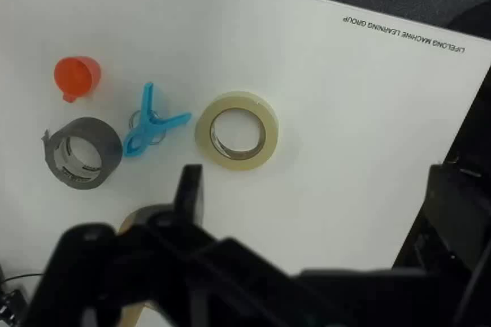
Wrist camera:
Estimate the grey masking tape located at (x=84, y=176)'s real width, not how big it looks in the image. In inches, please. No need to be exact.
I'd estimate 4 in.

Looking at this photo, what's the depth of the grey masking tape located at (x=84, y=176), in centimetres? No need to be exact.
Around 65 cm.

